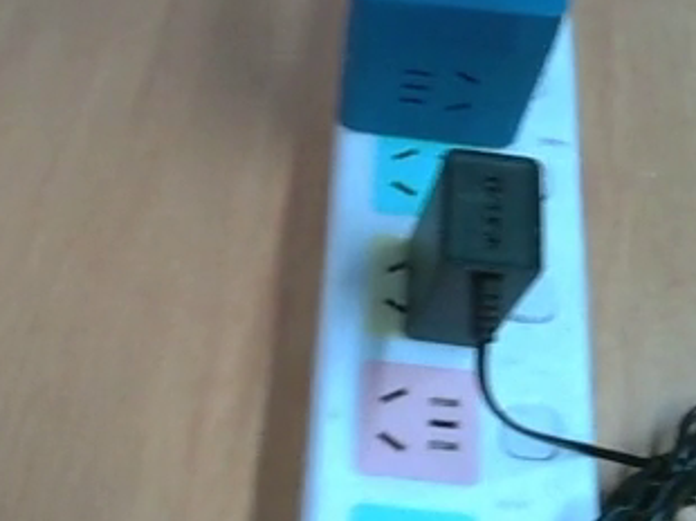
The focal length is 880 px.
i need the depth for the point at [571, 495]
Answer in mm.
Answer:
242 millimetres
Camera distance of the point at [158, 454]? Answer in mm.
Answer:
267 millimetres
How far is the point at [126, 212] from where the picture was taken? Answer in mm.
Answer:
308 millimetres
